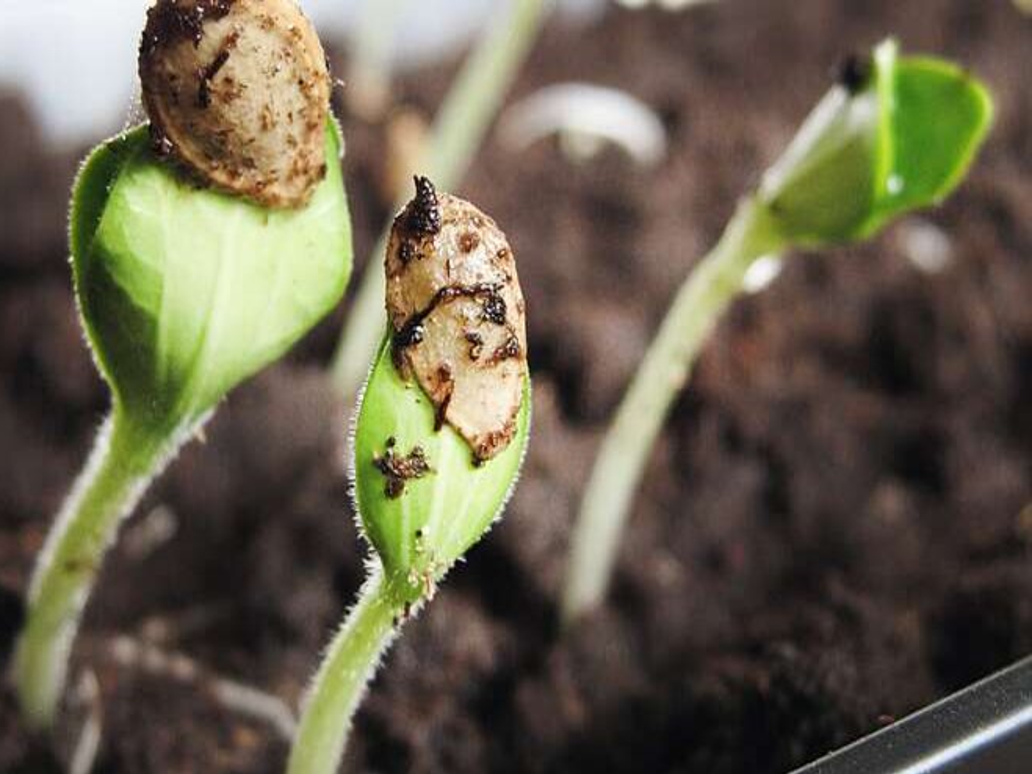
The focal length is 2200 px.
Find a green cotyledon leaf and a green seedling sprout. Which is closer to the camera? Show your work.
Green cotyledon leaf: pixel (196, 276), depth ≈ 13.0 cm
Green seedling sprout: pixel (793, 206), depth ≈ 15.5 cm
Compare the depths: 13.0 < 15.5
Closer: green cotyledon leaf
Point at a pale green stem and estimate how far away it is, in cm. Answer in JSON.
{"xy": [656, 405], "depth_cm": 17.1}
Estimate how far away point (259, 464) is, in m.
0.196
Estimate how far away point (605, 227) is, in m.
0.232
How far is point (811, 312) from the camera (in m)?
0.222
